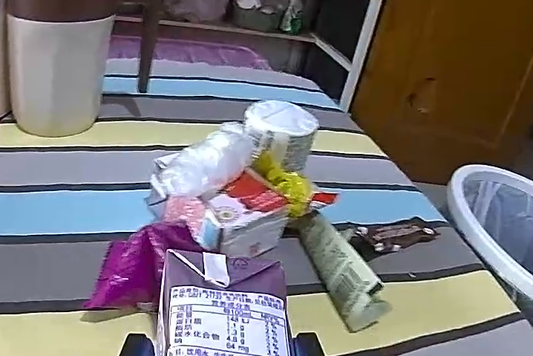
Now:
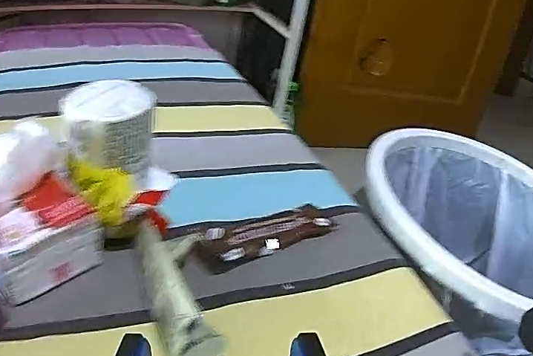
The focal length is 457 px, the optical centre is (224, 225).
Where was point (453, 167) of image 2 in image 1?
[508, 200]
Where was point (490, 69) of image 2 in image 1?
[527, 113]
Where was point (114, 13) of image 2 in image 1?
[185, 31]
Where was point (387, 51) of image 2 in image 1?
[435, 90]
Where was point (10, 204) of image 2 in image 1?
[217, 190]
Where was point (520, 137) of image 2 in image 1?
out of view
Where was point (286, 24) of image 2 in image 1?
[347, 57]
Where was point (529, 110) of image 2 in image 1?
out of view
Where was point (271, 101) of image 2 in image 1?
hidden
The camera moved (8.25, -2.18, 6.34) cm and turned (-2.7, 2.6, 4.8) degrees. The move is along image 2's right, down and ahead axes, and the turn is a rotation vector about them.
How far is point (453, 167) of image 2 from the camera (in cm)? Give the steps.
Match in image 1: (508, 200)
Lens distortion: too large to triangulate
Depth ≈ 42.8 cm
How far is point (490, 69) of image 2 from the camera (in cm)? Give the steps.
Match in image 1: (527, 113)
Lens distortion: too large to triangulate
Depth ≈ 139.9 cm
